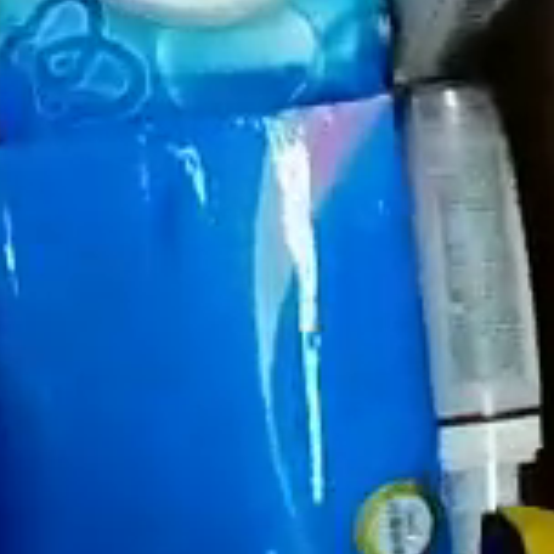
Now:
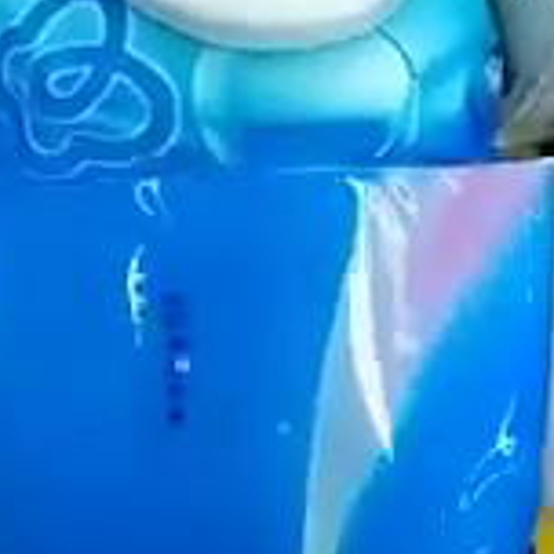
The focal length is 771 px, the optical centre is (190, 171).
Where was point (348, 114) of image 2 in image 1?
[271, 66]
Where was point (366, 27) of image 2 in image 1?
[279, 2]
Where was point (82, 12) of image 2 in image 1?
[69, 11]
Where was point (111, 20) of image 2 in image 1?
[91, 14]
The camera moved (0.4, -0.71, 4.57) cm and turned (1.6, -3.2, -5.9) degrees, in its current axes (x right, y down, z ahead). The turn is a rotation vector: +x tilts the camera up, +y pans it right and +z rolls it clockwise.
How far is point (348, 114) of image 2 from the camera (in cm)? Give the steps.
In image 1: (271, 66)
Lens distortion: small
Corrected for the turn = (271, 66) rotated by (-1.6, 3.2, 5.9) degrees = (324, 98)
Parallax in x = 324 − 348 = -24 px
Pixels from centre = 324 − 190 = 134 px
Depth = (focal length × move right − pixels from centre × move ahead) / parallax = (771 × 0.4 − 134 × 4.57) / (-24) = (308.4 − 612.38) / (-24) = -303.98 / (-24) = 12.7 cm
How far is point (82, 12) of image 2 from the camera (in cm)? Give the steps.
In image 1: (69, 11)
Lens distortion: small
Corrected for the turn = (69, 11) rotated by (-1.6, 3.2, 5.9) degrees = (129, 25)
Parallax in x = 129 − 82 = 47 px
Pixels from centre = 129 − 190 = -61 px
Depth = (focal length × move right − pixels from centre × move ahead) / parallax = (771 × 0.4 − (-61) × 4.57) / 47 = (308.4 − (-278.77)) / 47 = 587.17 / 47 = 12.5 cm
